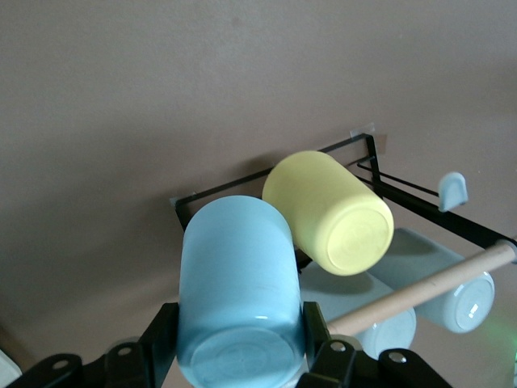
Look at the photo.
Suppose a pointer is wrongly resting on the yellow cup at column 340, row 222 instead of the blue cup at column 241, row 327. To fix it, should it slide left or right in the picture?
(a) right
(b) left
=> b
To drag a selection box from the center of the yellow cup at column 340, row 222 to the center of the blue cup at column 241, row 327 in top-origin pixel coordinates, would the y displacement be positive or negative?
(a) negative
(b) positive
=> b
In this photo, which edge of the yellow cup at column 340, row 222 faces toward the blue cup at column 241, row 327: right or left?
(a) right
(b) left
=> b
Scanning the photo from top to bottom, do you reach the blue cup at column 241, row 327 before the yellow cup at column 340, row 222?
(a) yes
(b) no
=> b
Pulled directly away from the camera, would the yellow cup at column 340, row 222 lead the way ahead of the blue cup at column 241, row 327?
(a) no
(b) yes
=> b
